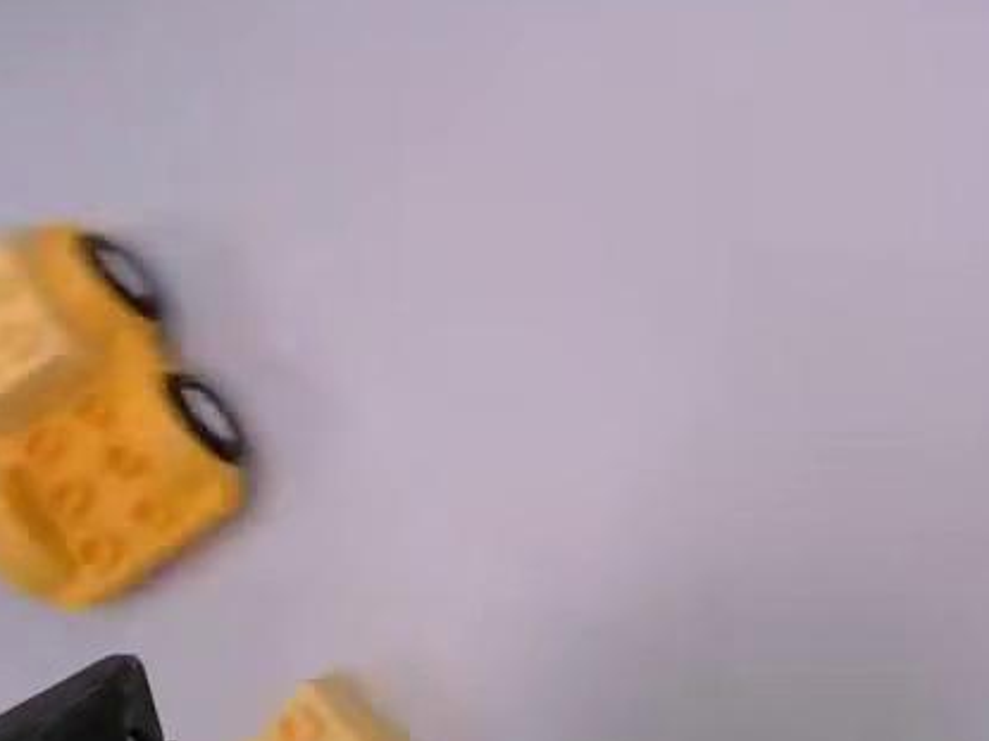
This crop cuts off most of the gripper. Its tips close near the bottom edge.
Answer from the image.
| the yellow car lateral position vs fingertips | left 0.135 meters |
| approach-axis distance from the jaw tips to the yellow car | 0.125 meters |
